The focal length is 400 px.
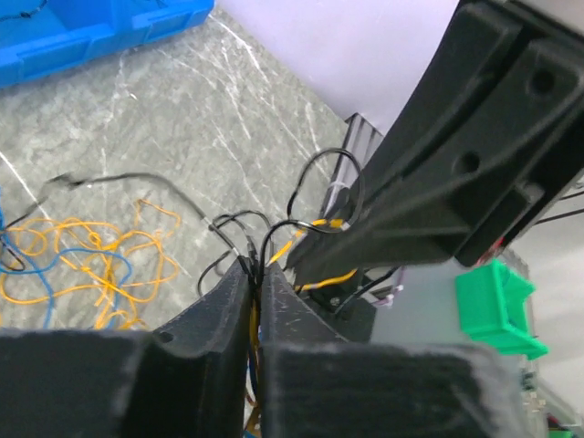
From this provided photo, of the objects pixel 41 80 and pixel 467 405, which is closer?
pixel 467 405

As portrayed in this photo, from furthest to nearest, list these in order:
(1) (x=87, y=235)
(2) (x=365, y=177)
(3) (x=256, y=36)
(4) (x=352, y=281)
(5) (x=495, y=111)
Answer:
(3) (x=256, y=36)
(4) (x=352, y=281)
(1) (x=87, y=235)
(2) (x=365, y=177)
(5) (x=495, y=111)

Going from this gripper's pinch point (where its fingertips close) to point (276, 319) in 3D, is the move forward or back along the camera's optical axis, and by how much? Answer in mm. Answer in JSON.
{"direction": "back", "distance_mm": 62}

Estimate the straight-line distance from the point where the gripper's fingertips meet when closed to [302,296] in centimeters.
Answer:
34.0

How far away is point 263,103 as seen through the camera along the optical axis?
0.578 meters

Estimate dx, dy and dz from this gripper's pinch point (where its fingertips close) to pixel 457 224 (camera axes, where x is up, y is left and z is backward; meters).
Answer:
(0.016, -0.085, -0.028)

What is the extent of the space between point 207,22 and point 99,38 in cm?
23.4

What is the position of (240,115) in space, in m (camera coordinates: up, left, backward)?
(0.141, 0.071, -0.536)

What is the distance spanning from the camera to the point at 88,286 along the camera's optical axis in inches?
13.20

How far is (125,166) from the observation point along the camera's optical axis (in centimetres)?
40.1

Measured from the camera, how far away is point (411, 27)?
0.593 m

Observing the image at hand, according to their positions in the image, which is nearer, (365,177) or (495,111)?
(495,111)

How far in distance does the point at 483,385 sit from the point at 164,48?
55.0 centimetres

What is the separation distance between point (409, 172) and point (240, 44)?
0.520 meters

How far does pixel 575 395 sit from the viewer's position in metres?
1.424

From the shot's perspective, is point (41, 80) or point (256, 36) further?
point (256, 36)

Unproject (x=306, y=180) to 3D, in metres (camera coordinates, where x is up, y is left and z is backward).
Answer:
(0.056, -0.020, -0.571)

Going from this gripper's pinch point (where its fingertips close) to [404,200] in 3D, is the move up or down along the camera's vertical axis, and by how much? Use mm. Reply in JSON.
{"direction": "up", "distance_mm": 26}

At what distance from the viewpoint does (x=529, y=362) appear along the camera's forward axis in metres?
0.750

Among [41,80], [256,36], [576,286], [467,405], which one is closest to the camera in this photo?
[467,405]

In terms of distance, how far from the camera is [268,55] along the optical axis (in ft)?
2.079

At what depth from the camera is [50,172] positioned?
0.351 m

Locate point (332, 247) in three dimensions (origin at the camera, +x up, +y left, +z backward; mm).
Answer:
(-12, -16, -162)

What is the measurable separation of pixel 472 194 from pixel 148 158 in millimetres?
347

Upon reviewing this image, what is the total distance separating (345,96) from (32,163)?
0.523 metres

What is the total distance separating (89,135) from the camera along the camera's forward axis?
389 mm

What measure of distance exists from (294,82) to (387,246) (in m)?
0.527
